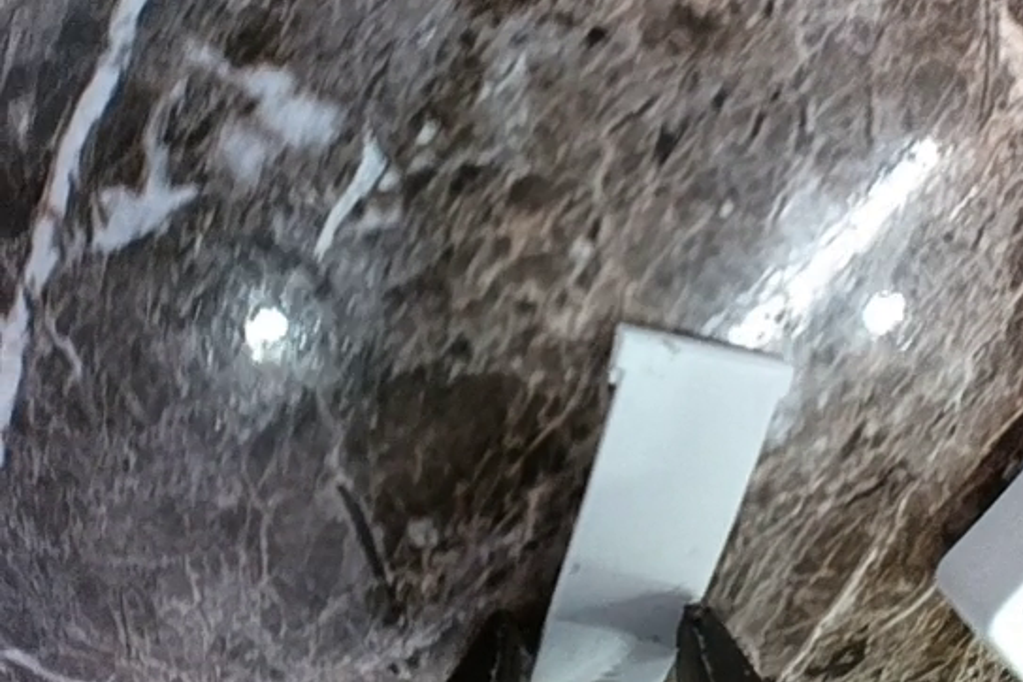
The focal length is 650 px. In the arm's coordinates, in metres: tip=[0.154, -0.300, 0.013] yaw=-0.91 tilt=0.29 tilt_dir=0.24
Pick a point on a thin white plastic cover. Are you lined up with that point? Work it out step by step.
Thin white plastic cover: at (669, 462)
Spot straight below the gripper: (601, 628)
Offset right in the image ≈ 0.010 m
Offset up in the image ≈ 0.029 m
Image right, in the arm's axes = (cos(yaw), sin(yaw)) = (cos(-0.91), sin(-0.91)) = (0.614, -0.790)
Image up, in the arm's axes = (-sin(yaw), cos(yaw)) = (0.790, 0.614)
Move = offset right * image right + offset up * image up = 0.010 * (0.614, -0.790) + 0.029 * (0.790, 0.614) = (0.029, 0.010) m
New position = tip + move = (0.154, -0.300) + (0.029, 0.010) = (0.183, -0.290) m
Distance to move = sqrt(0.029^2 + 0.010^2) = 0.031 m
Lined up (within 0.02 m)? 0.031 >= 0.02, so no
